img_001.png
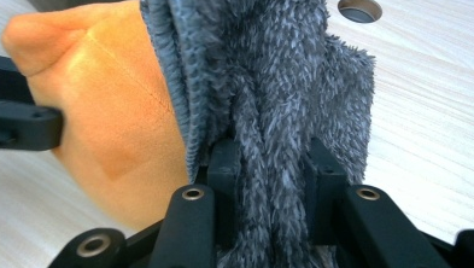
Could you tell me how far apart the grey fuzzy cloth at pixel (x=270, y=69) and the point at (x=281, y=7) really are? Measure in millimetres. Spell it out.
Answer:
twenty-one millimetres
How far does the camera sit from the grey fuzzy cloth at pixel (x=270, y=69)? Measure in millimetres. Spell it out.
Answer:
ninety-one millimetres
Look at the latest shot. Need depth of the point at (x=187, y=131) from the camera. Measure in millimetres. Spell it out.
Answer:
ninety-one millimetres
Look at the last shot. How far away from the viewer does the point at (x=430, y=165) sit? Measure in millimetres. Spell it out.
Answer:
two hundred four millimetres
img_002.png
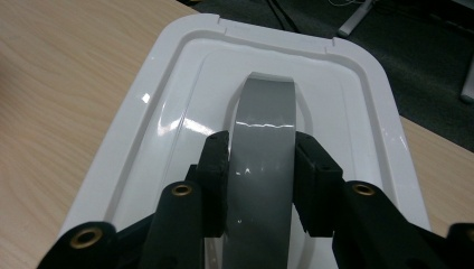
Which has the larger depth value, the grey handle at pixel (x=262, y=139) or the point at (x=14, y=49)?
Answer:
the point at (x=14, y=49)
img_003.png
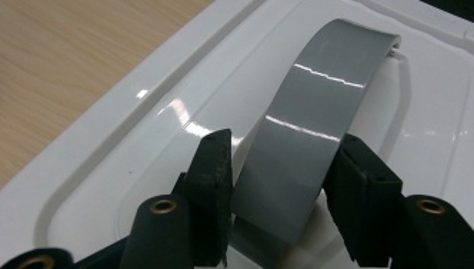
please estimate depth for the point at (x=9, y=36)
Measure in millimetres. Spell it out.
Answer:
three hundred twenty-two millimetres
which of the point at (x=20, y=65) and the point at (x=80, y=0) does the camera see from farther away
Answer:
the point at (x=80, y=0)
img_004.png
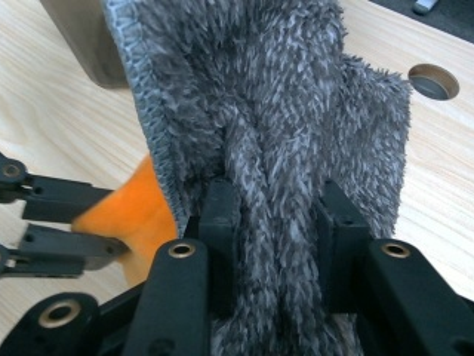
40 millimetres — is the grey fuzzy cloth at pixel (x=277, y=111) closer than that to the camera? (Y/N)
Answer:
N
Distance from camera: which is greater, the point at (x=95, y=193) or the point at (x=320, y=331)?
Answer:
the point at (x=95, y=193)
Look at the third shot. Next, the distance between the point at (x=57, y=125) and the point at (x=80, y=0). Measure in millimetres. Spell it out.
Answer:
one hundred sixty-nine millimetres
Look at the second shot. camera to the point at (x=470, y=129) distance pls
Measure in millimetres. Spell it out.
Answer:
one thousand one hundred ninety-three millimetres
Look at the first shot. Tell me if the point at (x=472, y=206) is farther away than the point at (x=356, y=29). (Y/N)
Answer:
N
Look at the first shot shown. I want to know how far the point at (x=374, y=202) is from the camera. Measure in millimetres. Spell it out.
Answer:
sixty-seven millimetres
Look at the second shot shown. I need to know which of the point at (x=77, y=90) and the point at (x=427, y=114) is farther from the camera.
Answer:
the point at (x=427, y=114)
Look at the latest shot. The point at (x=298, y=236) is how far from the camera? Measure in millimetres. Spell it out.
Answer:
eighty-four millimetres
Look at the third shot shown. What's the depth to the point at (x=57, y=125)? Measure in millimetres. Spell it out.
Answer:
two hundred seventy-one millimetres
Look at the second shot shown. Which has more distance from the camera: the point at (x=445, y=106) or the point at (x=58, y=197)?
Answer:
the point at (x=445, y=106)
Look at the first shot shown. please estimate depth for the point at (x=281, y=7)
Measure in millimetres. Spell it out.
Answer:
eighty-nine millimetres
